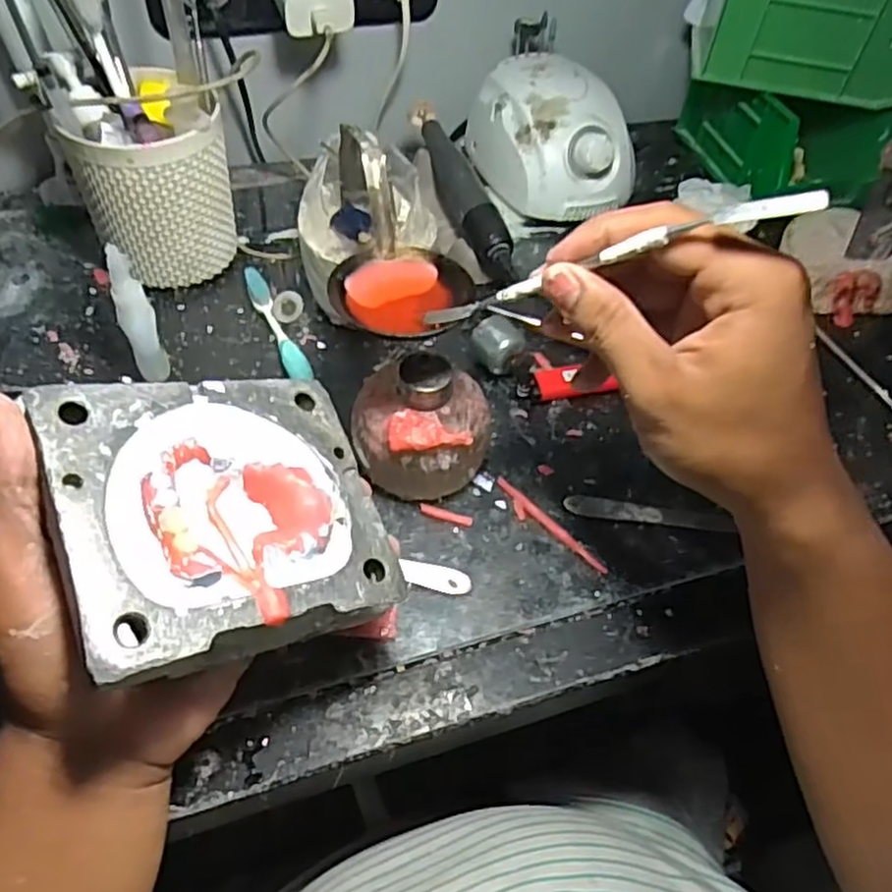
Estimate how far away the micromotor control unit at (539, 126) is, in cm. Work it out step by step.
Edge pixels: (549, 52), (549, 221)
True span ≈ 13.8 cm
Span in the image = 221 − 52 = 169 px
Focal length ≈ 720 px
Distance = focal length × true span / span in the image = 720 × 13.8 / 169 = 58.8 cm
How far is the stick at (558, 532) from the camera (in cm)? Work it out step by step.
Edge pixels: (496, 481), (605, 575)
True span ≈ 8.0 cm
Span in the image = √((605 − 496)² + (575 − 481)²) = 144 px
Distance = focal length × true span / span in the image = 720 × 8.0 / 144 = 40.0 cm
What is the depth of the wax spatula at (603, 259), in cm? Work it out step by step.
Edge pixels: (425, 314), (827, 190)
True span ≈ 17.1 cm
Span in the image = √((827 − 425)² + (314 − 190)²) = 421 px
Distance = focal length × true span / span in the image = 720 × 17.1 / 421 = 29.2 cm
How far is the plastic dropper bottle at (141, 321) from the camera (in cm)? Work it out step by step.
Edge pixels: (113, 244), (155, 381)
True span ≈ 8.4 cm
Span in the image = √((155 − 113)² + (381 − 244)²) = 143 px
Distance = focal length × true span / span in the image = 720 × 8.4 / 143 = 42.3 cm
